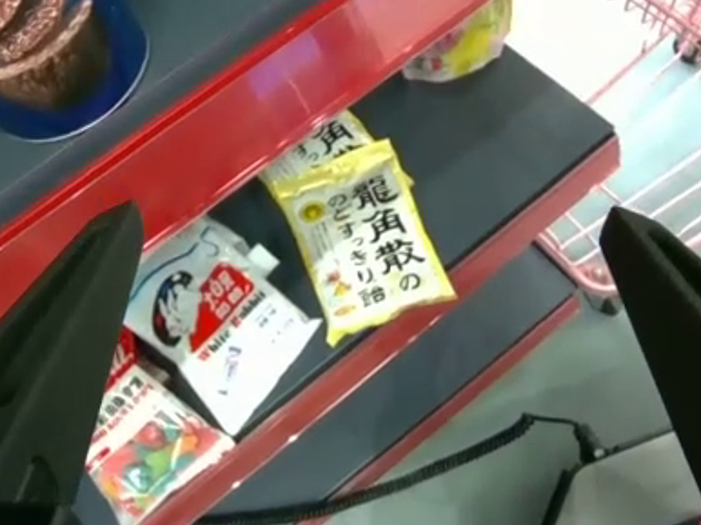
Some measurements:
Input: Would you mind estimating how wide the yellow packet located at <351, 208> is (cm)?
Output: It measures about 12.4 cm.
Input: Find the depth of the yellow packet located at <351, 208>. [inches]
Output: Looks like 24.6 in.
